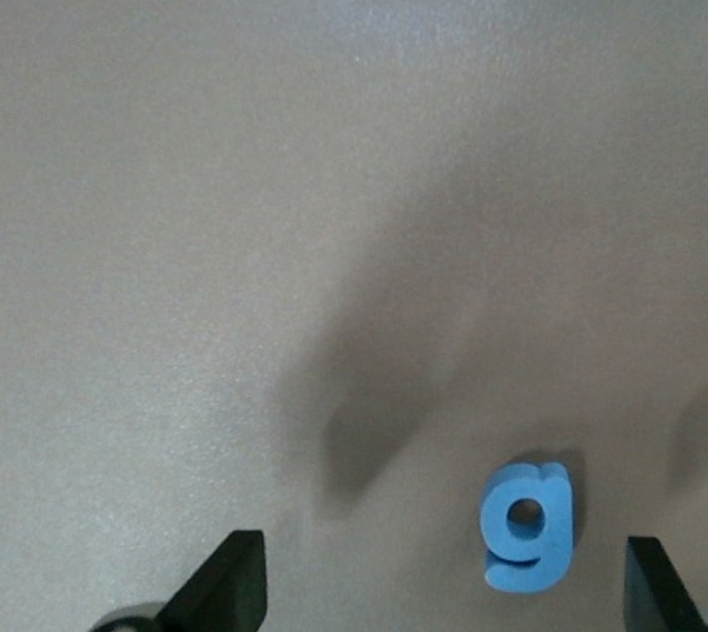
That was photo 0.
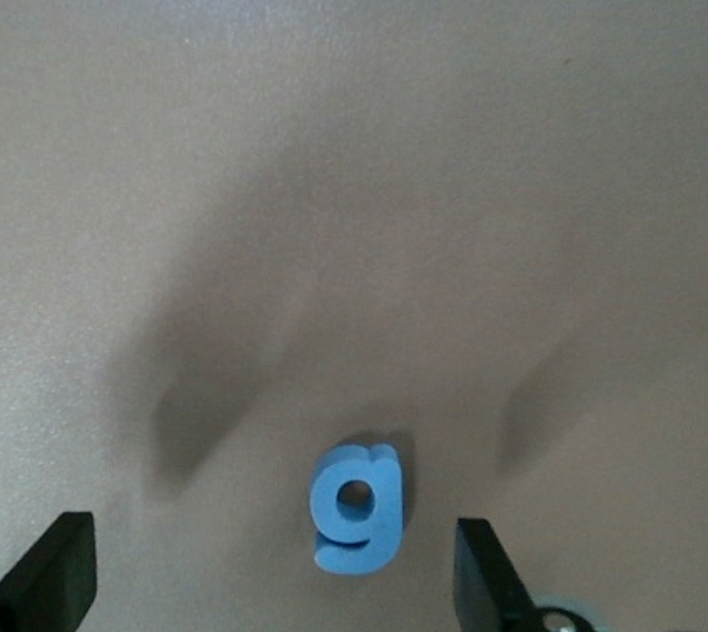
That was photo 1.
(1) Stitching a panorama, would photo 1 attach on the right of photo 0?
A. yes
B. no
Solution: A
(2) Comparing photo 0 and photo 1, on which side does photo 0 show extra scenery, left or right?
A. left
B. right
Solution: A
